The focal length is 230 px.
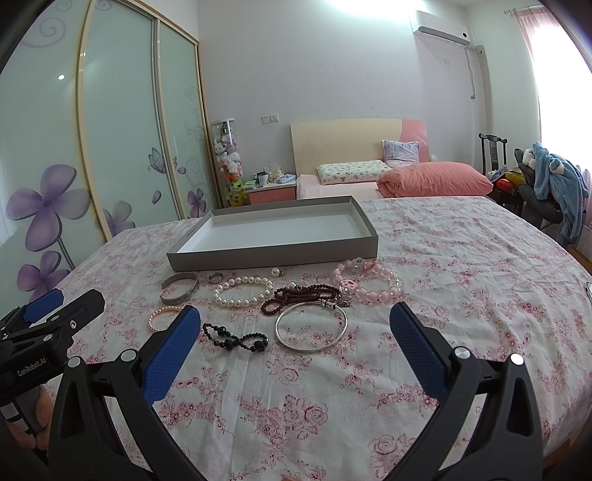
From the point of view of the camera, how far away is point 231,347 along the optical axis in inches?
7.84

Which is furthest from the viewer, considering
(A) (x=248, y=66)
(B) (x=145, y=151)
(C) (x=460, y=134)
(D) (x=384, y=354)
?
(C) (x=460, y=134)

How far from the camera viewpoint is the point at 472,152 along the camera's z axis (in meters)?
2.113

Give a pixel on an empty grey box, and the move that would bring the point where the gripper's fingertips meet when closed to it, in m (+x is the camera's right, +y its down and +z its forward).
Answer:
(274, 253), offset (-0.030, -0.019, 0.185)

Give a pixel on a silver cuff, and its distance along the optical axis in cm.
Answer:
(183, 296), 27.2 cm

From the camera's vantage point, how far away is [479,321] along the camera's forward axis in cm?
17.0

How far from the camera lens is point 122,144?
0.967 m

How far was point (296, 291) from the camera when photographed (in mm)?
265

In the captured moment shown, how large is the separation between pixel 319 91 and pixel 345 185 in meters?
1.091

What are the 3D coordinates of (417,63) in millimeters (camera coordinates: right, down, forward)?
(1378, -2000, 1719)

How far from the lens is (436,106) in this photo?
192.4 cm

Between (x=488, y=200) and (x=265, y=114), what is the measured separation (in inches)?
85.53

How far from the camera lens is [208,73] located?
1852 mm

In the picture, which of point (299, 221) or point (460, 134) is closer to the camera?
point (299, 221)

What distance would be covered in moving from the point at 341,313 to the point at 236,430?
155 mm

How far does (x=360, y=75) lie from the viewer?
73.32 inches

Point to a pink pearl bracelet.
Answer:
(157, 318)

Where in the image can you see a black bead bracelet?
(235,339)

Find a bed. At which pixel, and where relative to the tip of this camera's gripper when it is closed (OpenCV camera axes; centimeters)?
(407,177), offset (63.7, -39.5, 102.6)

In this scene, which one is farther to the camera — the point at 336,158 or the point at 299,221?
the point at 336,158

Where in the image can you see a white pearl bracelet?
(242, 292)

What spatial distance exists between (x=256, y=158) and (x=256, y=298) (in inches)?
88.67

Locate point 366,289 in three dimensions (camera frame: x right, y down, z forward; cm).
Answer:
(8.3, 5.8, 25.6)
